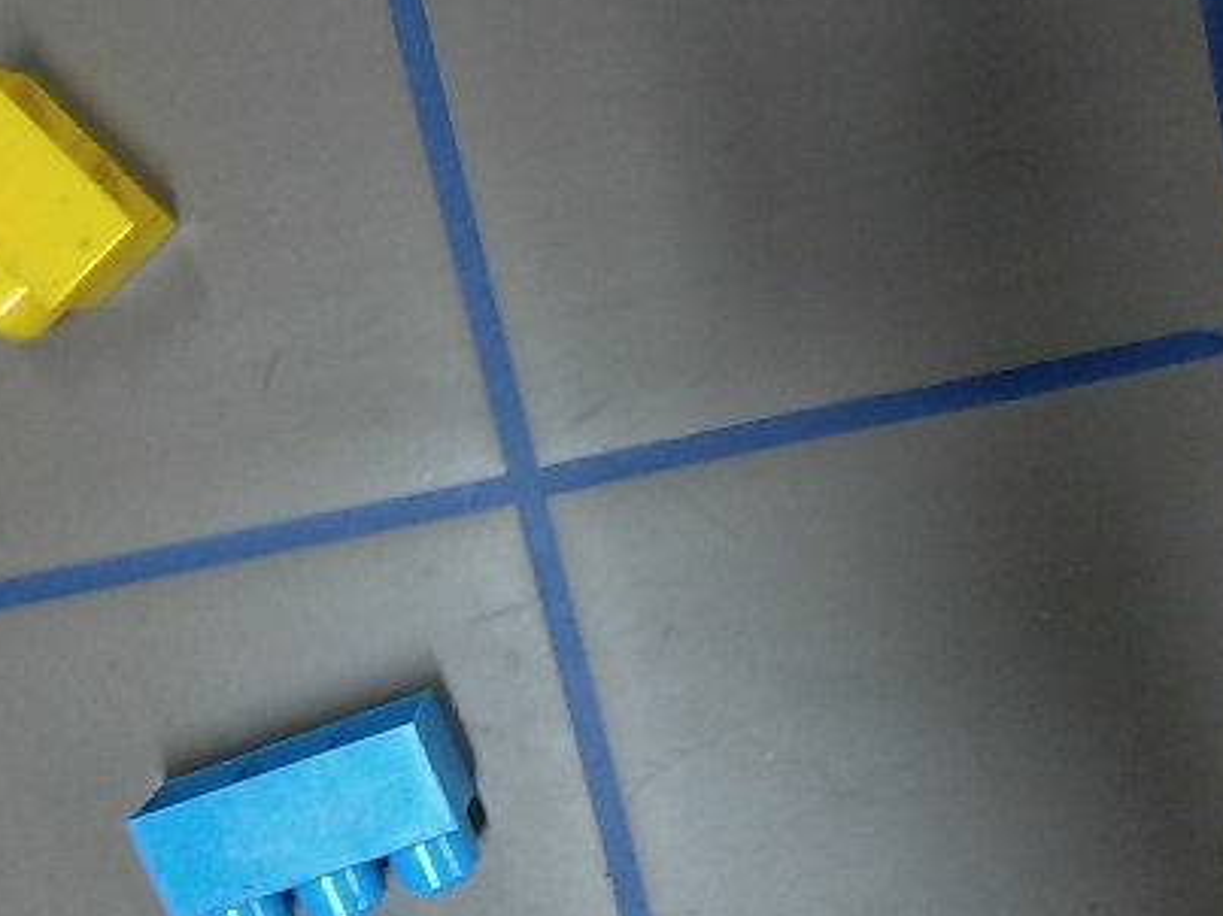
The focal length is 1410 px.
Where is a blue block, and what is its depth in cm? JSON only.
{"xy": [253, 838], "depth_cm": 42.8}
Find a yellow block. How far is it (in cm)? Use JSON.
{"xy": [10, 180], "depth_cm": 39.6}
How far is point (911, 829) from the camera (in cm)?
46.3
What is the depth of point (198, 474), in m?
0.442
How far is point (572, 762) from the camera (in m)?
0.458
